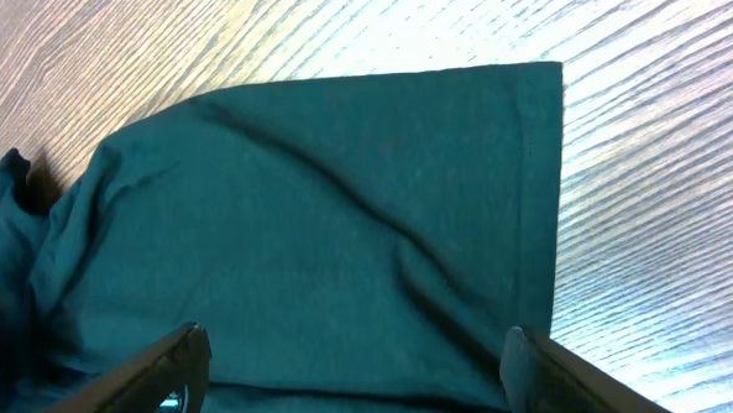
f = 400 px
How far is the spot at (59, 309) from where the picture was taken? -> Close to 328 millimetres.
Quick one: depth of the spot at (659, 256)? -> Somewhere near 190 millimetres.
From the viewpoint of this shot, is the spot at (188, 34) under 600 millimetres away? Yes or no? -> Yes
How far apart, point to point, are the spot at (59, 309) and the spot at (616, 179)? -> Around 413 millimetres, point to point.
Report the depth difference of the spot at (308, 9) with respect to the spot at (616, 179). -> 42 millimetres farther.
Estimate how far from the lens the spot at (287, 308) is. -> 255 millimetres from the camera.
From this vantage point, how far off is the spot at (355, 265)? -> It's about 235 millimetres away.
